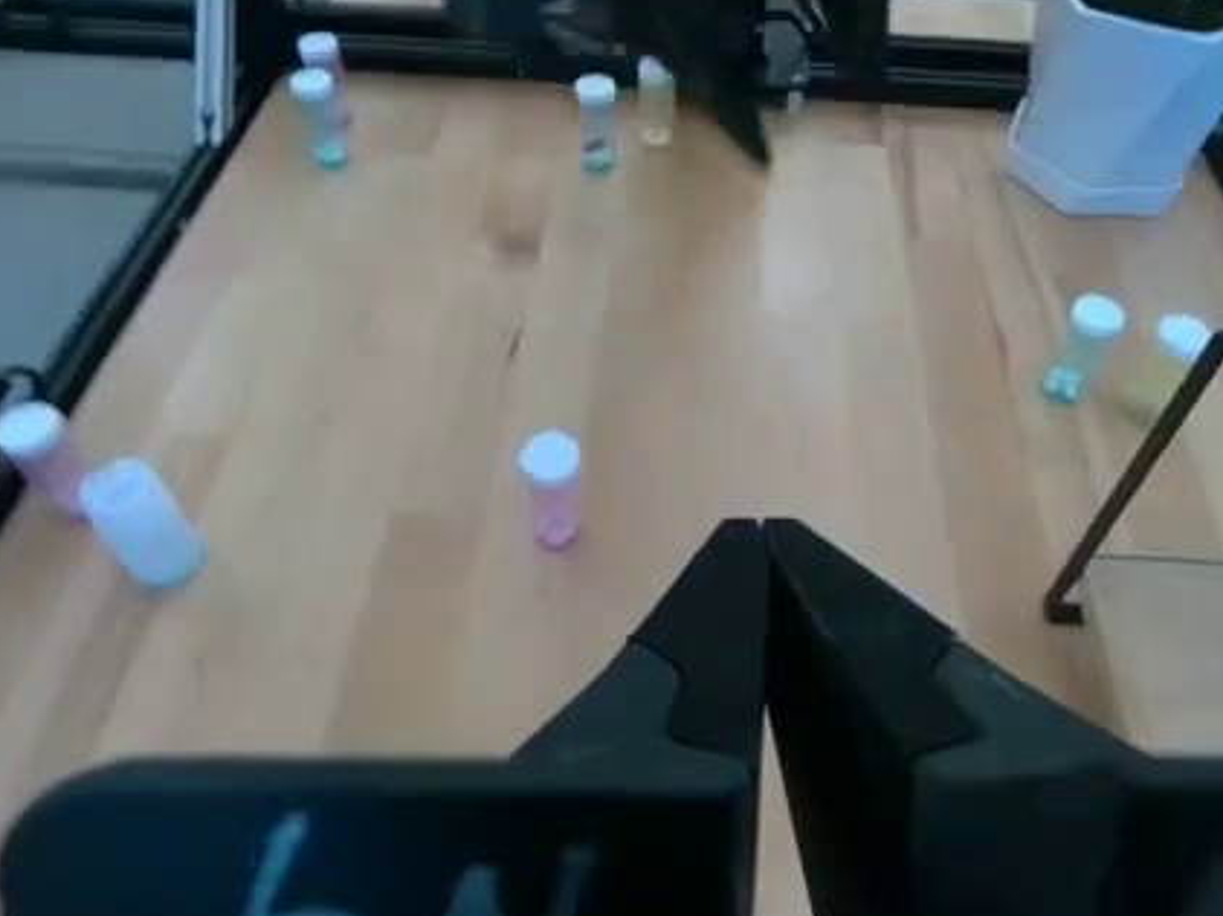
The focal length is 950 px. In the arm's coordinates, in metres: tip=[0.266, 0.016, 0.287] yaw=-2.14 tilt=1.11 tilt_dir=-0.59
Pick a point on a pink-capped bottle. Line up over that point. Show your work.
Pink-capped bottle: pixel (552, 485)
Spot straight below the gripper: below the picture
Offset right in the picture ~ -0.055 m
Offset up in the picture ~ 0.202 m
Picture right, in the arm's axes = (cos(yaw), sin(yaw)) = (cos(-2.14), sin(-2.14)) = (-0.539, -0.842)
Picture up, in the arm's axes = (-sin(yaw), cos(yaw)) = (0.842, -0.539)
Move = offset right * picture right + offset up * picture up = -0.055 * (-0.539, -0.842) + 0.202 * (0.842, -0.539) = (0.200, -0.063) m
Target = tip + move = (0.266, 0.016) + (0.200, -0.063) = (0.466, -0.047) m
Distance to move = sqrt(0.200**2 + (-0.063)**2) = 0.210 m
Lined up to begin with (within 0.02 m)? 0.210 >= 0.02, so no
